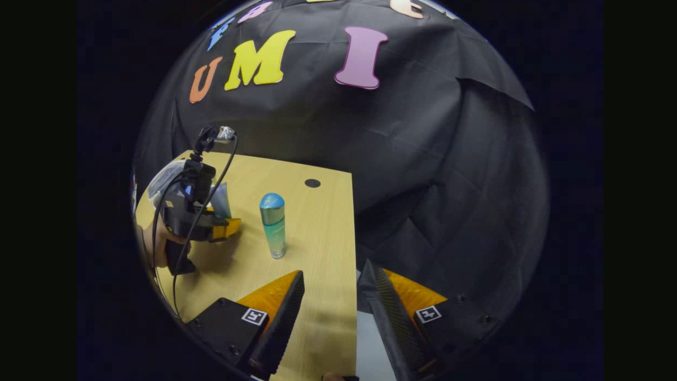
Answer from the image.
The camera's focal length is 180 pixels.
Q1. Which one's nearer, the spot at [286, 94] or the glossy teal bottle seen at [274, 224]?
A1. The glossy teal bottle seen at [274, 224] is closer to the camera.

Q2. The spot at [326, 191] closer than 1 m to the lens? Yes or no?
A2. Yes

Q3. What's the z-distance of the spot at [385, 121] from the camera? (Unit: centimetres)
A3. 66.0 cm.

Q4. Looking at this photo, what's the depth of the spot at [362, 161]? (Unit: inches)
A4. Approximately 29.8 in.

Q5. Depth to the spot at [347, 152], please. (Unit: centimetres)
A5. Roughly 73.8 cm from the viewpoint.

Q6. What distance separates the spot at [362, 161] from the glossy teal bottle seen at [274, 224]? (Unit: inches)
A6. I get 22.1 in.

